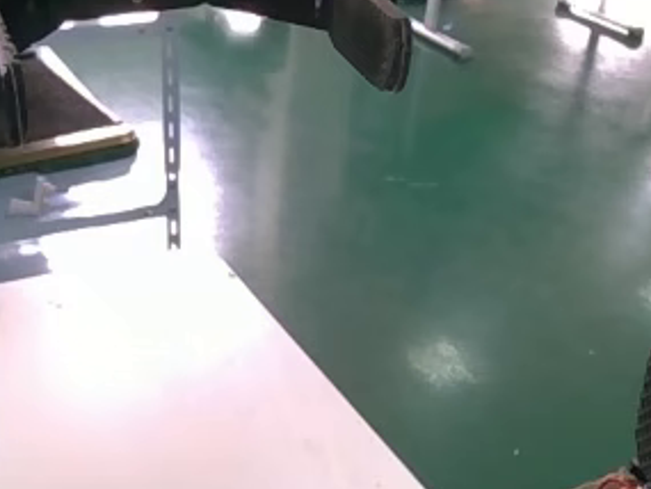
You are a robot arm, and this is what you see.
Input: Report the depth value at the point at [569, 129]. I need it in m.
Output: ~3.118 metres.
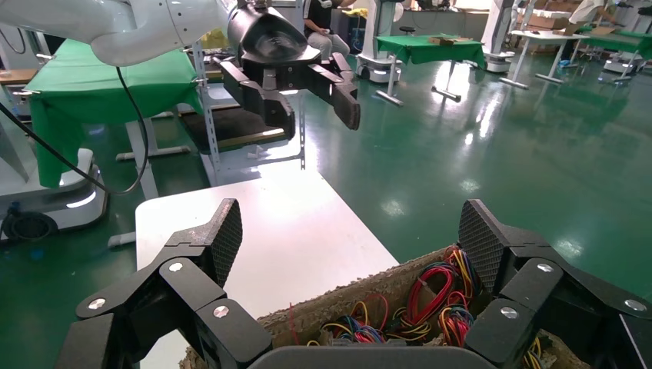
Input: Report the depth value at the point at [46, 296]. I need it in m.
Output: ~1.394 metres.
